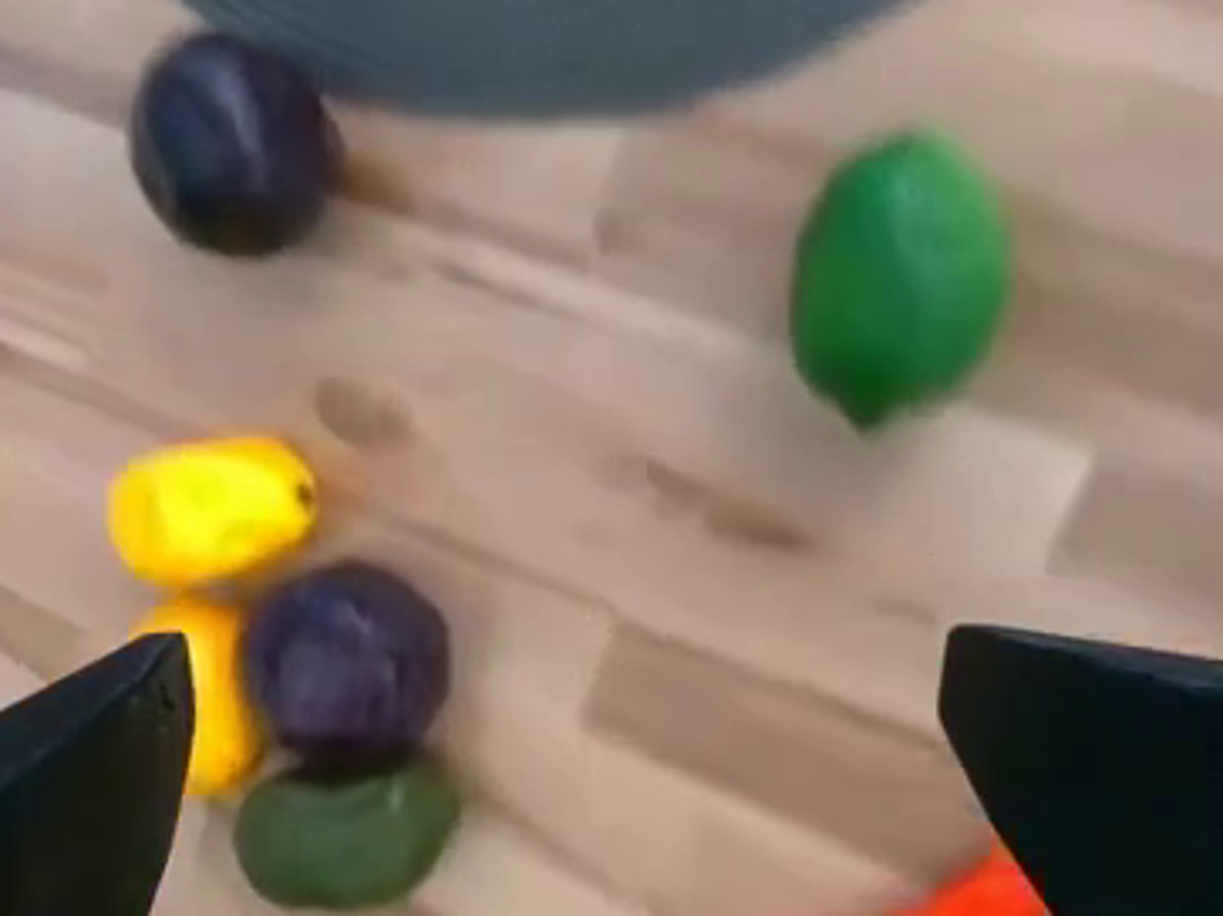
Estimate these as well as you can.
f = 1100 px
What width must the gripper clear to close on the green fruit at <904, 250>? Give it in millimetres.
approximately 47 millimetres
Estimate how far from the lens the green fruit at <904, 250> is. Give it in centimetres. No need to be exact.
approximately 24 centimetres
